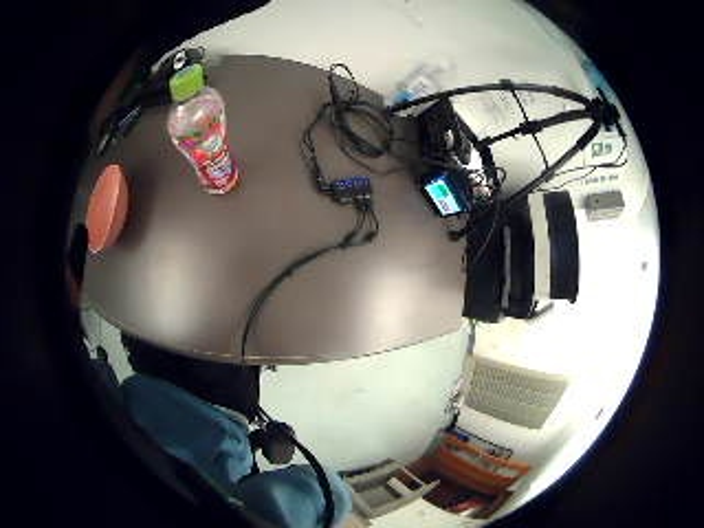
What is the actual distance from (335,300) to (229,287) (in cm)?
18.2

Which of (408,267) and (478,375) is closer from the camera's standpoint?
(408,267)

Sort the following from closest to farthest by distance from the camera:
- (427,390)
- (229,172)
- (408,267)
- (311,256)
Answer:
(229,172), (311,256), (408,267), (427,390)

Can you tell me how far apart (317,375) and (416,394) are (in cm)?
123.4

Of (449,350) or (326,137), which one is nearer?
(326,137)

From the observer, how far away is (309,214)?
0.932ft

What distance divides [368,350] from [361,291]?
0.436 feet

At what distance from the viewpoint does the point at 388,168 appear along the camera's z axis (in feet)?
1.23

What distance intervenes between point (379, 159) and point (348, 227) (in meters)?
0.20

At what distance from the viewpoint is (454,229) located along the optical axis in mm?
476

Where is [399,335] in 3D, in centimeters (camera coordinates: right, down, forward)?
(9.8, 19.0, 35.8)

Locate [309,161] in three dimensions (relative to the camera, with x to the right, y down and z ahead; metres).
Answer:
(-0.093, -0.179, 0.288)

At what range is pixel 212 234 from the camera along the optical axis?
8.12 inches

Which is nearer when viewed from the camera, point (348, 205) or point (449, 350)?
point (348, 205)

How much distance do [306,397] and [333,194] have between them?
1.56m

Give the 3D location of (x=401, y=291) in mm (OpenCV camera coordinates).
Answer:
(101, 85, 367)

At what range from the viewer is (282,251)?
0.26 m

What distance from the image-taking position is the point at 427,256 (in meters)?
0.41

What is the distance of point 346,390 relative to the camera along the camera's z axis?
118.7 centimetres

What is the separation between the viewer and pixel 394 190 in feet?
1.24

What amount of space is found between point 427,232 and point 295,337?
39.4cm

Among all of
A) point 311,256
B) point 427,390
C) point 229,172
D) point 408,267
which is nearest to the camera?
point 229,172

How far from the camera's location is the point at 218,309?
20.4 cm
